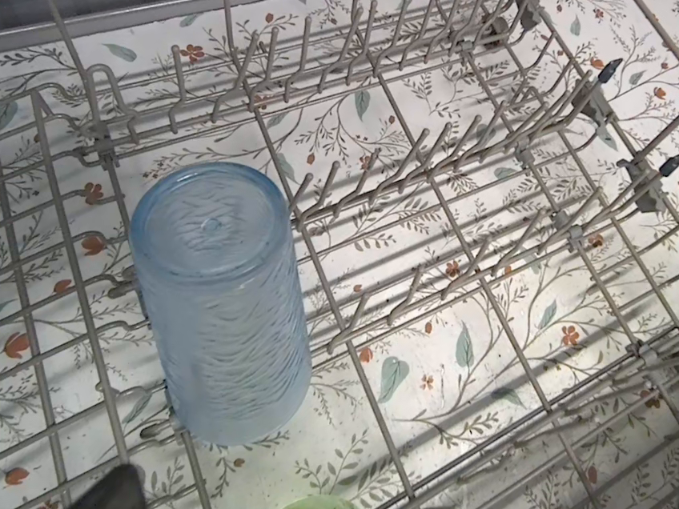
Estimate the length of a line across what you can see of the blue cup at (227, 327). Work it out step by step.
Physical size ≈ 15.1 cm
Endpoints: (197, 164), (248, 442)
Apparent size = √((248 − 197)² + (442 − 164)²) = 283 px
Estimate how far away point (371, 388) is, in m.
0.385
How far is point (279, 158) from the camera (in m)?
0.452
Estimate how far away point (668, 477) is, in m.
0.400
